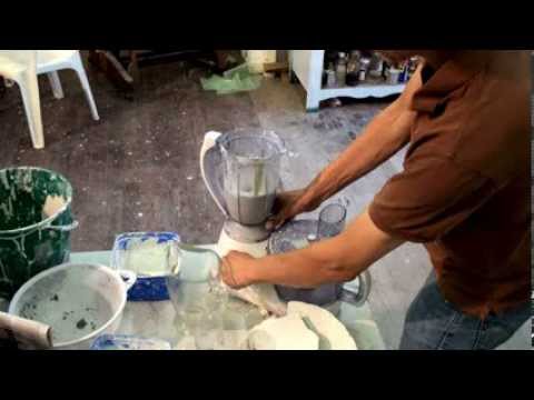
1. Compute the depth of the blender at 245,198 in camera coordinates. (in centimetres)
157.3 centimetres.
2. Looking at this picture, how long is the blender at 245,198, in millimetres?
371 millimetres.
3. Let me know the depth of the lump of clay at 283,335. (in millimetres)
1431 millimetres.
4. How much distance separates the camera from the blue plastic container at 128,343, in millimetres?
1400 millimetres.
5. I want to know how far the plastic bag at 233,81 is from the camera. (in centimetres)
392.9 centimetres.
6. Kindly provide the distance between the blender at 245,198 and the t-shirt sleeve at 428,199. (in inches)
17.3 inches.
